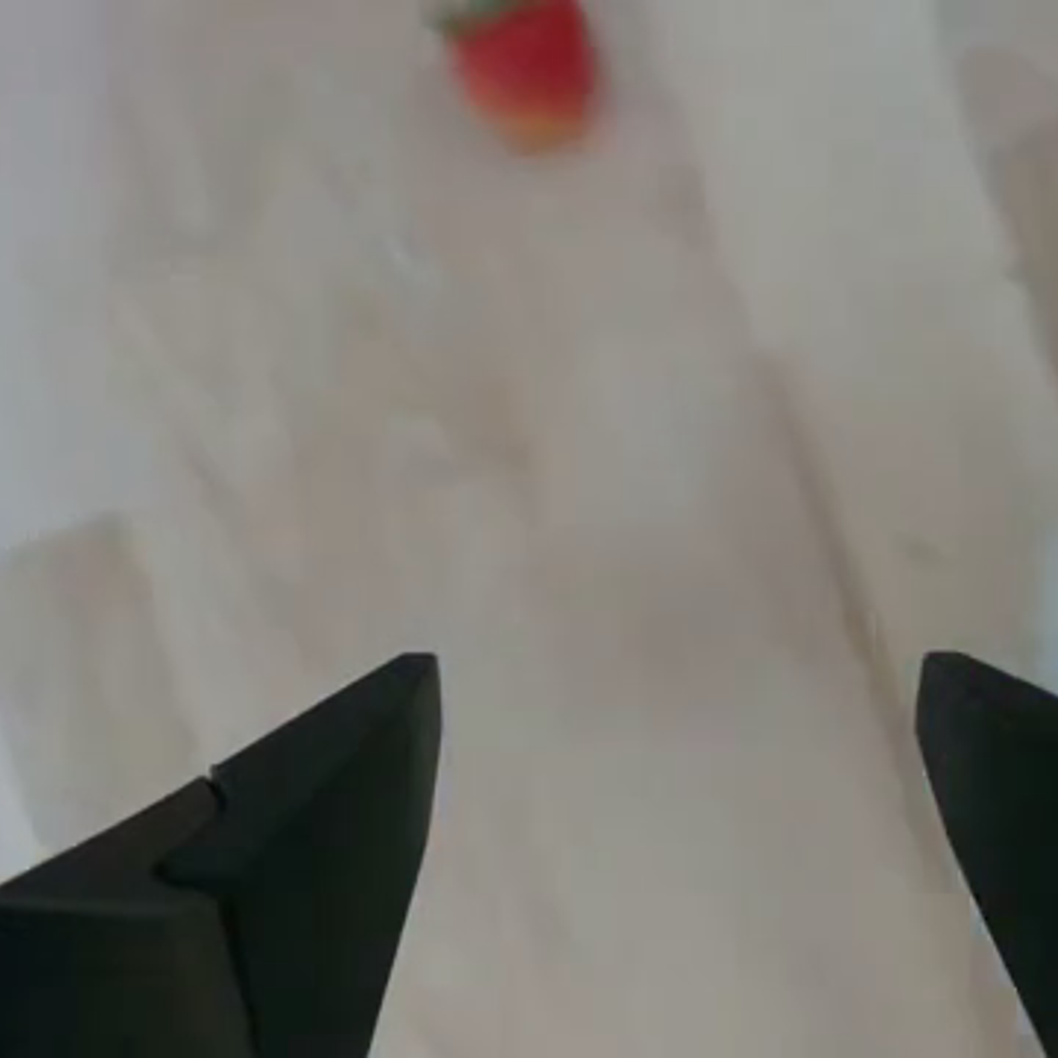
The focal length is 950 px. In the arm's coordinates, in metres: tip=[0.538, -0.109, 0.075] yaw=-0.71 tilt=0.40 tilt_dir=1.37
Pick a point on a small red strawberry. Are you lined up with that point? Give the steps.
Small red strawberry: at (524, 63)
Going straight down, the gripper lands at: (736, 636)
Offset right in the picture ≈ -0.035 m
Offset up in the picture ≈ 0.104 m
Picture right, in the arm's axes = (cos(yaw), sin(yaw)) = (cos(-0.71), sin(-0.71)) = (0.758, -0.652)
Picture up, in the arm's axes = (-sin(yaw), cos(yaw)) = (0.652, 0.758)
Move = offset right × picture right + offset up × picture up = -0.035 × (0.758, -0.652) + 0.104 × (0.652, 0.758) = (0.041, 0.102) m
Goal = tip + move = (0.538, -0.109) + (0.041, 0.102) = (0.579, -0.007) m
Length of the move = √(0.041² + 0.102²) = 0.110 m
Lined up (within 0.02 m)? 0.110 ≥ 0.02, so no
